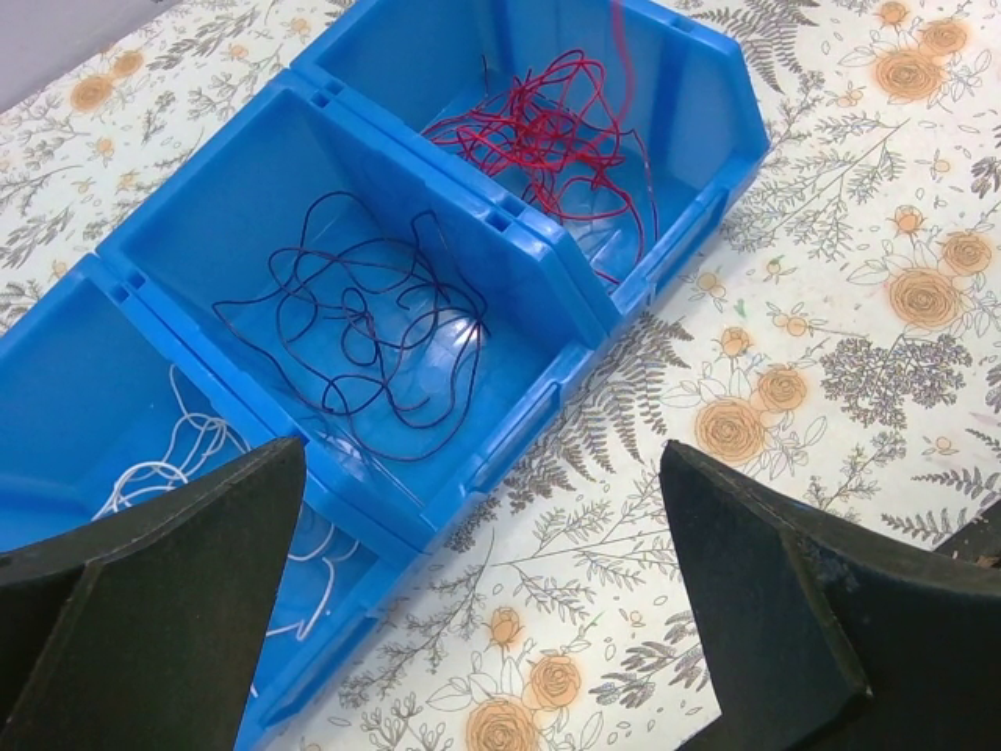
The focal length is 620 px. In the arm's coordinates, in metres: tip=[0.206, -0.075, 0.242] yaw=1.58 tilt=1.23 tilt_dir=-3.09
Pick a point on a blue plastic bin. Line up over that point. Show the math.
Blue plastic bin: pixel (401, 61)
Where the gripper would land: (537, 543)
Offset right in the image ≈ -0.078 m
Offset up in the image ≈ 0.303 m
Image right, in the arm's axes = (cos(yaw), sin(yaw)) = (cos(1.58), sin(1.58)) = (-0.009, 1.000)
Image up, in the arm's axes = (-sin(yaw), cos(yaw)) = (-1.000, -0.009)
Move = offset right × image right + offset up × image up = -0.078 × (-0.009, 1.000) + 0.303 × (-1.000, -0.009) = (-0.302, -0.081) m
Goal = tip + move = (0.206, -0.075) + (-0.302, -0.081) = (-0.096, -0.156) m
Distance to move = √((-0.302)² + (-0.081)²) = 0.313 m
Already lined up (within 0.02 m)? 0.313 ≥ 0.02, so no
